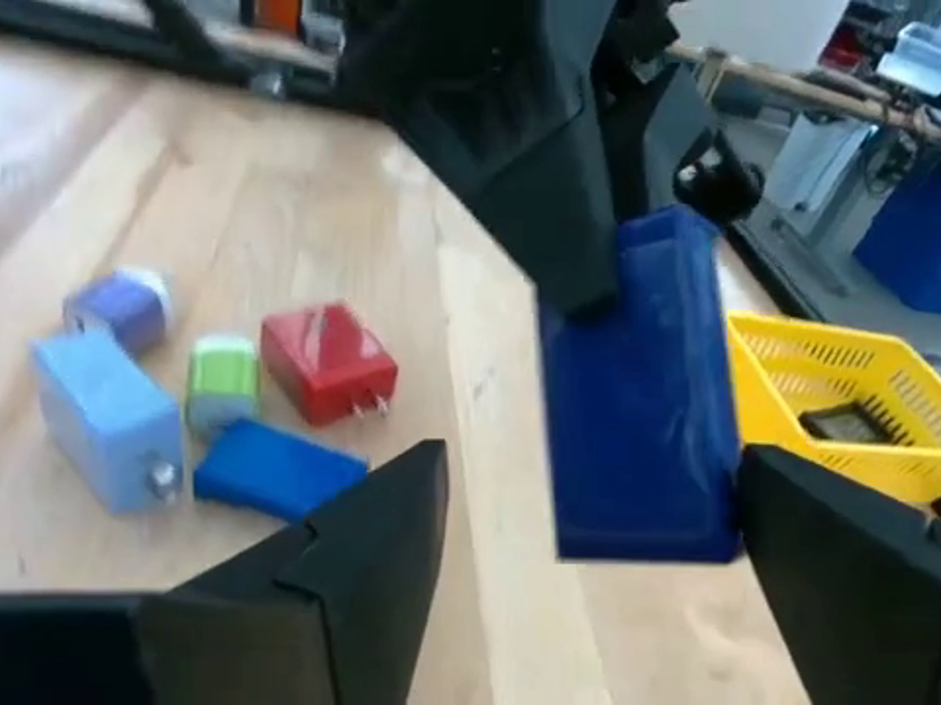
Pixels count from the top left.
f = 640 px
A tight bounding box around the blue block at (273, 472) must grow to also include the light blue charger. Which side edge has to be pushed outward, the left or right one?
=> left
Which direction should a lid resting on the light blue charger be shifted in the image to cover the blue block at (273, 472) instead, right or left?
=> right
